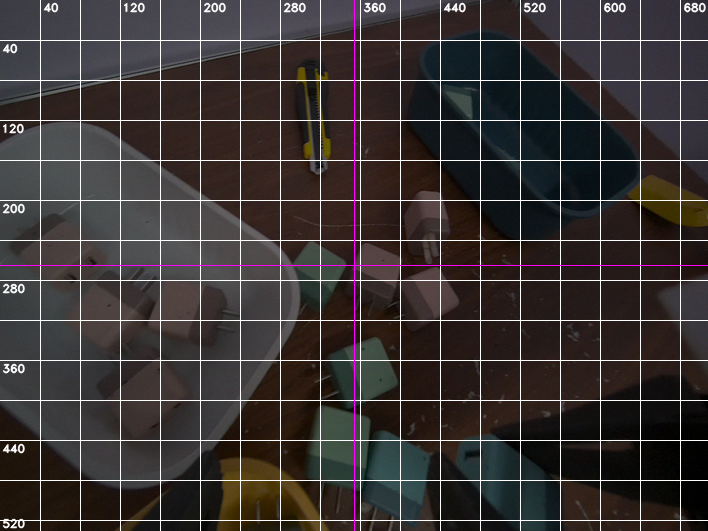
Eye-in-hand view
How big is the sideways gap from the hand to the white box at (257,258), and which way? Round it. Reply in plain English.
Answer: Roughly 5 centimetres to the left for the white box at (257,258).
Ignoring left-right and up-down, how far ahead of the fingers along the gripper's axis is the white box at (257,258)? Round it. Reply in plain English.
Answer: Roughly 15 centimetres ahead of the tips.
